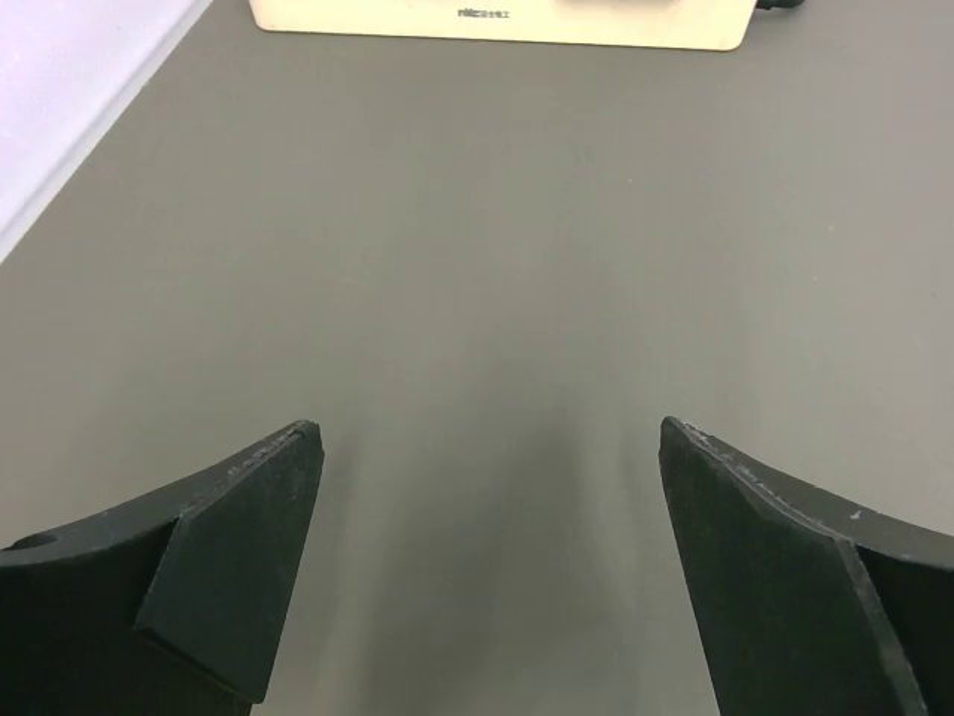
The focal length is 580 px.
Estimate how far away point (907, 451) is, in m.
0.199
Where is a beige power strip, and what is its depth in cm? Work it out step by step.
Pixel: (637, 23)
Opposite edges: (258, 25), (747, 25)
Span in the image = 747 - 258 = 489 px
True span ≈ 25.1 cm
Depth = focal length · true span / span in the image = 580 · 25.1 / 489 = 29.8 cm
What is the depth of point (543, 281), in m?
0.234
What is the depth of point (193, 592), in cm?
8.7
